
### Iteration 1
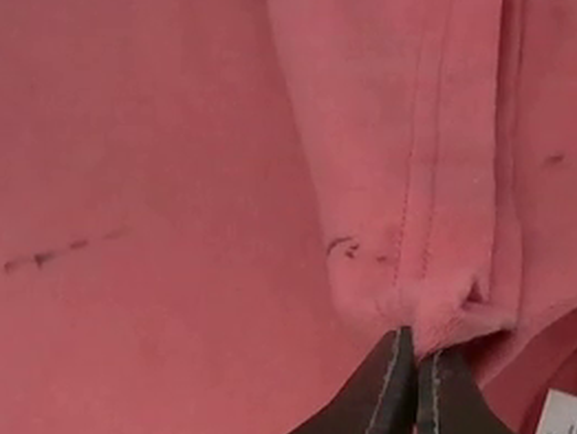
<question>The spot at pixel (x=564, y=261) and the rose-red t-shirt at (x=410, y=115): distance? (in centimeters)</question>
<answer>5.8 cm</answer>
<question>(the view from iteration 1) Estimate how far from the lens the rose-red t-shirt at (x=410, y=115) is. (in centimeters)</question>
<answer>23.1 cm</answer>
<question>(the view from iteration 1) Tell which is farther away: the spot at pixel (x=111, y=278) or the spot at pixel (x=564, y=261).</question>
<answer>the spot at pixel (x=111, y=278)</answer>

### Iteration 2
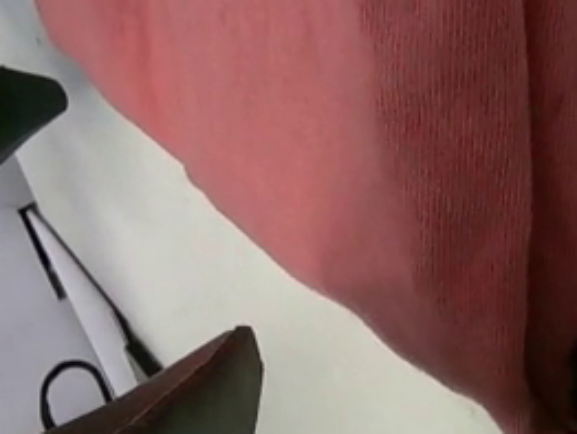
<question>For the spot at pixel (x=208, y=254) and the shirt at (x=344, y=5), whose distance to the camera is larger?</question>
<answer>the spot at pixel (x=208, y=254)</answer>
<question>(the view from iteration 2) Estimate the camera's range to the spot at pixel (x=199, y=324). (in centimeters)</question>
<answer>40.7 cm</answer>
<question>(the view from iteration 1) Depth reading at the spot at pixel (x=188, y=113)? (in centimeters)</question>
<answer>31.8 cm</answer>
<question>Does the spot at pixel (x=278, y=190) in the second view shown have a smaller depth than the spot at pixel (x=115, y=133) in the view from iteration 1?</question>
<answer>yep</answer>
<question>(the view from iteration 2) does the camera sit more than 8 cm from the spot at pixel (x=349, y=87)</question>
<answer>yep</answer>
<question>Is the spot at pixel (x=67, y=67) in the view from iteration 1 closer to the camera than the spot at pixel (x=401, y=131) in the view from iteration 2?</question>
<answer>nope</answer>
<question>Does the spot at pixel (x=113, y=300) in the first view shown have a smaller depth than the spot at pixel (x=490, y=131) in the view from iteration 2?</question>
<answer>nope</answer>
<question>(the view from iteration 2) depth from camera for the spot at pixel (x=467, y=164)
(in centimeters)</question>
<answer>11.3 cm</answer>
